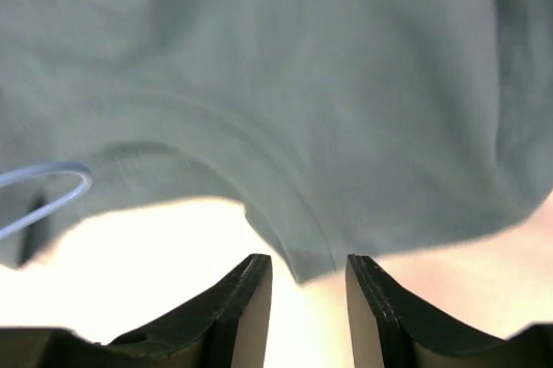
Question: What lateral offset do the fingertips have to make up to be aligned with the t-shirt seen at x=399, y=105? Use a full sentence.
Answer: The side-to-side move that centers the gripper on the t-shirt is 4.6 centimeters to the right.

Question: What forward distance along the approach axis separates the fingertips from the t-shirt? Use a full sentence.
Answer: To be level with the t-shirt, the gripper must still advance 9.1 centimeters.

